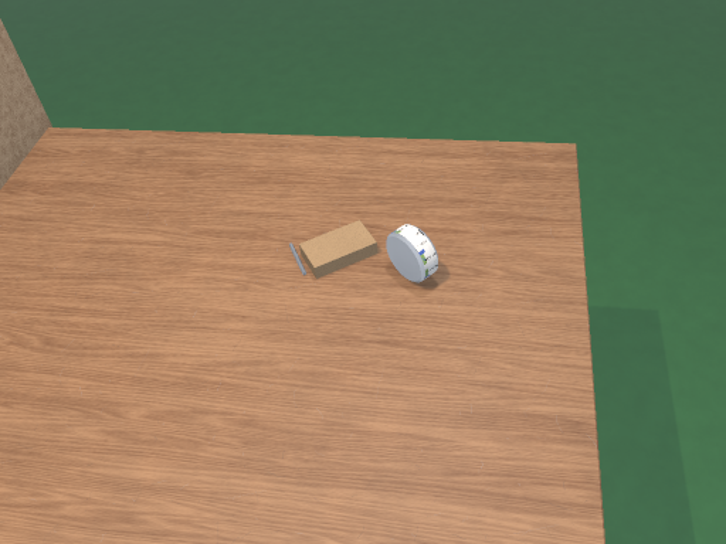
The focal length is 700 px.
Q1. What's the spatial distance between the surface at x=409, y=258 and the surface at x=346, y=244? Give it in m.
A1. Approximately 0.12 meters

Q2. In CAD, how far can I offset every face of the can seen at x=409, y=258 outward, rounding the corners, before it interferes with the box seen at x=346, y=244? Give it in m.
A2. Approximately 0.03 meters

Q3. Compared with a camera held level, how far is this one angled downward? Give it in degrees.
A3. Approximately 47 degrees

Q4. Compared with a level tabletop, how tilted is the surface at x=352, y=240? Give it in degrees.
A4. Approximately 0 degrees

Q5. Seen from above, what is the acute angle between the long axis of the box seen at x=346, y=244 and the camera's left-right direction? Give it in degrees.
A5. Approximately 27 degrees

